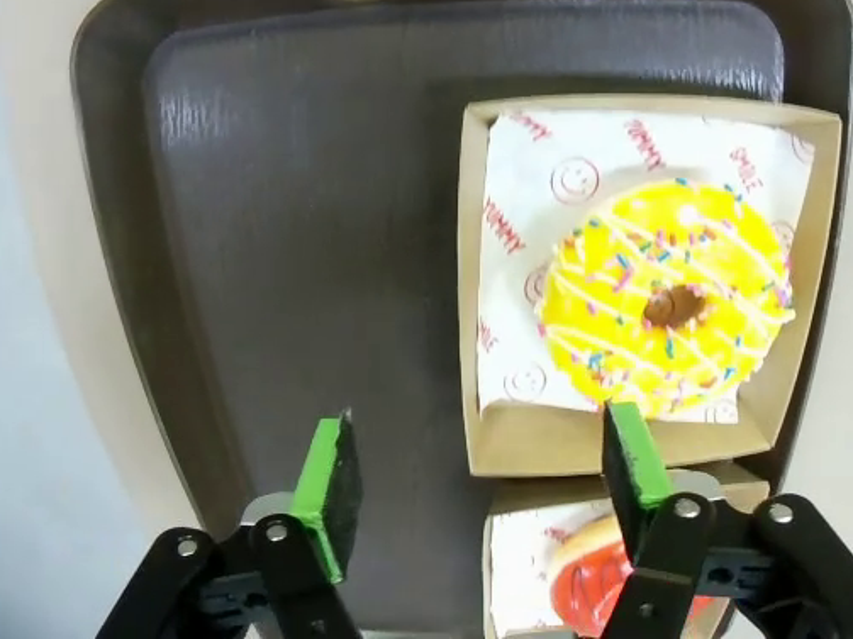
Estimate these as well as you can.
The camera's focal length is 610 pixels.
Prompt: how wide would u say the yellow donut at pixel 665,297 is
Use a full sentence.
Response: The real-world width of the yellow donut at pixel 665,297 is close to 9.4 centimetres.

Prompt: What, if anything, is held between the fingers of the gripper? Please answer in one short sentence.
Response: The gripper is not holding anything between its fingers.

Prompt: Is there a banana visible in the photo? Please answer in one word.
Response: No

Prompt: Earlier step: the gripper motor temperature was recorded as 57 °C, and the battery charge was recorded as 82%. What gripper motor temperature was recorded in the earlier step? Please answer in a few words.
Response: 57 °C

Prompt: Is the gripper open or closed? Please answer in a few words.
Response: The gripper is open.

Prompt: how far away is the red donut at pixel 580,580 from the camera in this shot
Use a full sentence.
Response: From where the picture was taken, the red donut at pixel 580,580 is about 26.8 centimetres away.

